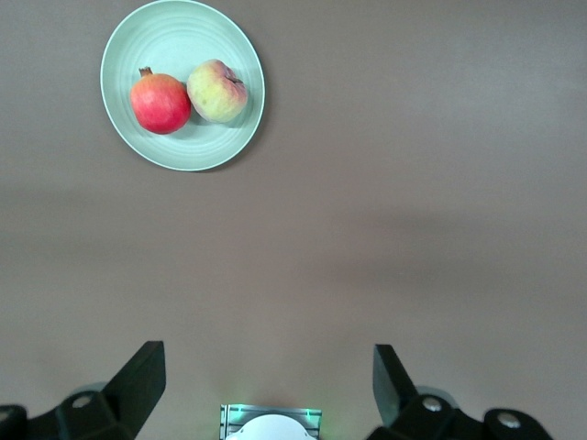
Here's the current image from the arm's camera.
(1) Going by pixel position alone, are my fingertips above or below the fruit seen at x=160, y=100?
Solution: Below
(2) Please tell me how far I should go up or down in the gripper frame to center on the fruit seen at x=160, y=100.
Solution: Up 0.178 m
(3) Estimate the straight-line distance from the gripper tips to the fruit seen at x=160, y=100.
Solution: About 0.386 m
